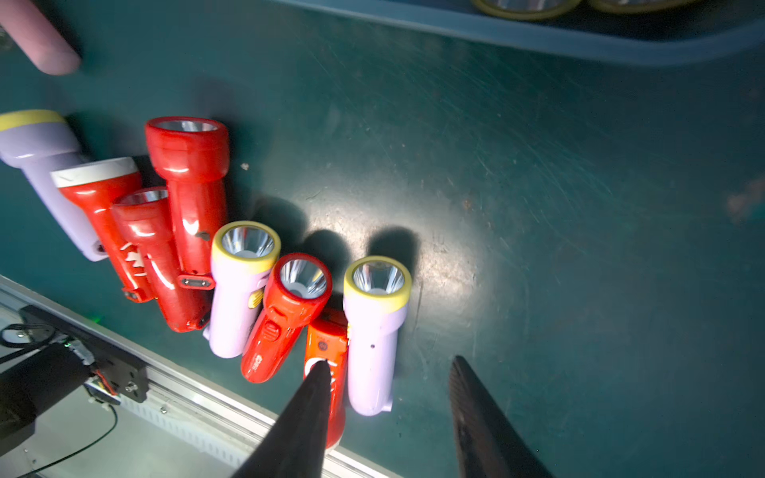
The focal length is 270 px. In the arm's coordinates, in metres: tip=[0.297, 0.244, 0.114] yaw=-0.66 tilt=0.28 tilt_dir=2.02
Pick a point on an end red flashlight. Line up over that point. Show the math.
End red flashlight: pixel (328, 329)
Going straight down, the gripper lands at: (426, 254)
Error right in the picture ≈ -0.071 m
Error up in the picture ≈ -0.059 m
Picture right, in the arm's axes = (cos(yaw), sin(yaw)) = (cos(-0.66), sin(-0.66)) = (0.790, -0.613)
Picture up, in the arm's axes = (-sin(yaw), cos(yaw)) = (0.613, 0.790)
Move = error right · picture right + error up · picture up = -0.071 · (0.790, -0.613) + (-0.059) · (0.613, 0.790) = (-0.092, -0.003) m
Target = tip + move = (0.297, 0.244) + (-0.092, -0.003) = (0.205, 0.241) m
Length of the move = √((-0.092)² + (-0.003)²) = 0.092 m
Lined up already (within 0.02 m)? 0.092 ≥ 0.02, so no
